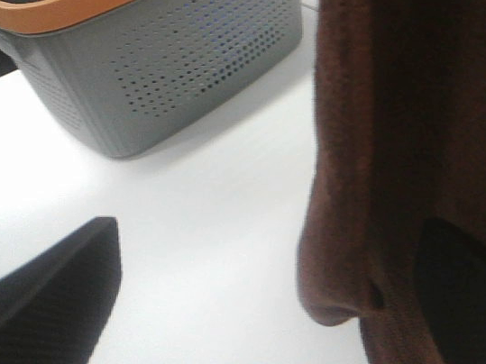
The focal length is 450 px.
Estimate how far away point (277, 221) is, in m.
0.33
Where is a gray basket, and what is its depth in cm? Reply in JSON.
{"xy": [126, 76], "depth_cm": 37.4}
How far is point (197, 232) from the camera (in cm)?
33.8
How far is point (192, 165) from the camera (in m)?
0.39
